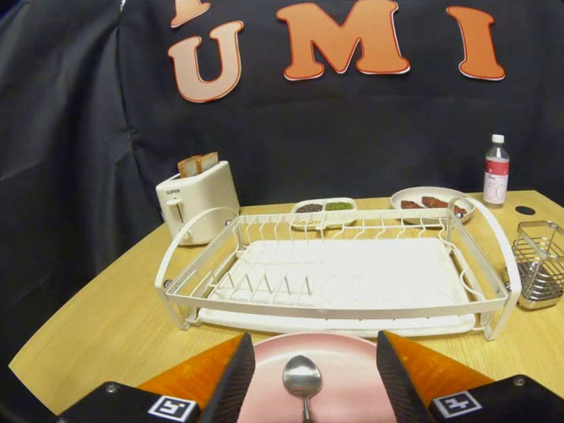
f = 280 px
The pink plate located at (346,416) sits 16.3cm from the camera.
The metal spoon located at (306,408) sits 17.8cm from the camera.
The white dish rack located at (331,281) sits 36.9cm from the camera.
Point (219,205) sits 60.7cm from the camera.
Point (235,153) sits 82.3cm from the camera.
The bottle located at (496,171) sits 46.1cm from the camera.
